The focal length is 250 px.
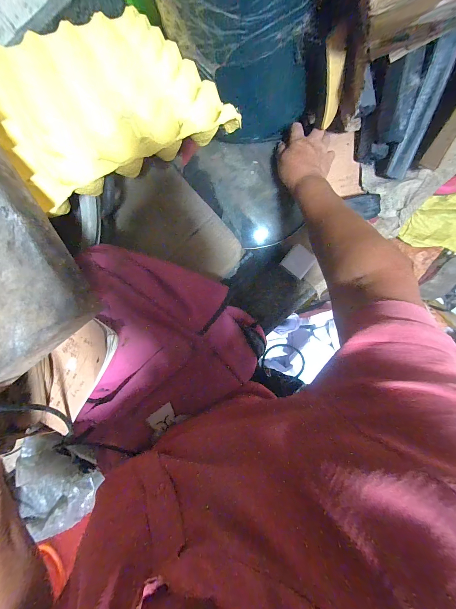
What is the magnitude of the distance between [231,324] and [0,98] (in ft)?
1.39

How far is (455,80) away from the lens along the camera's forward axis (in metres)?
0.36

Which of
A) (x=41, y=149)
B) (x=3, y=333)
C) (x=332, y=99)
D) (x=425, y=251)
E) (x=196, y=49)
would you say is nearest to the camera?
(x=3, y=333)

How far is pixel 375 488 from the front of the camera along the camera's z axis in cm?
14.6

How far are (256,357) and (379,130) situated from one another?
429 mm

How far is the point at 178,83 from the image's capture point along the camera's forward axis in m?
0.31

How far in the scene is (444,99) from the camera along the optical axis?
37.3cm

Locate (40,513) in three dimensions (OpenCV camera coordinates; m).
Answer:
(-0.388, 0.432, 0.509)

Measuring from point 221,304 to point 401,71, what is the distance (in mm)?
432

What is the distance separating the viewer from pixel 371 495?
14.7cm

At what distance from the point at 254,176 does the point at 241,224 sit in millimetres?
94

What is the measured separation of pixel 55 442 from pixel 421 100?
82.2 cm

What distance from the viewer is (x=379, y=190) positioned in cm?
45.7

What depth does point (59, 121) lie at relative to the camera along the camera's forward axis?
0.30 metres

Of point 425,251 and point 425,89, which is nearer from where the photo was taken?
point 425,89

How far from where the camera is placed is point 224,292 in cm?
36.2

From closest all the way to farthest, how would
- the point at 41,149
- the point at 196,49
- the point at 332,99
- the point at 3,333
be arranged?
1. the point at 3,333
2. the point at 41,149
3. the point at 196,49
4. the point at 332,99

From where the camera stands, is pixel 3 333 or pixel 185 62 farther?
pixel 185 62

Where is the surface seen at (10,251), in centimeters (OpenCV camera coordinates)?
(-18.6, -4.5, 21.1)

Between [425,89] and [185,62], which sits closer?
[185,62]

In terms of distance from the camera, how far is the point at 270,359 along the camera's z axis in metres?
0.98

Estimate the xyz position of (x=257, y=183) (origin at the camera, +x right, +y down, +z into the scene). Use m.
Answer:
(0.056, -0.230, 0.468)

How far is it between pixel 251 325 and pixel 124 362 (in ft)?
0.69
